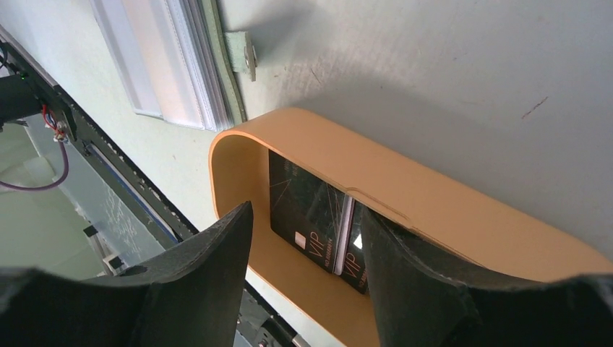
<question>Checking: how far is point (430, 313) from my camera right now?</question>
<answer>7 cm.</answer>
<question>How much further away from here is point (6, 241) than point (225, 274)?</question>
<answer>117 cm.</answer>
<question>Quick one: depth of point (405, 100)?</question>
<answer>13 cm.</answer>
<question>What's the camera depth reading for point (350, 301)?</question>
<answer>18 cm.</answer>
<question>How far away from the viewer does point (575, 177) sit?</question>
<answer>10 cm.</answer>
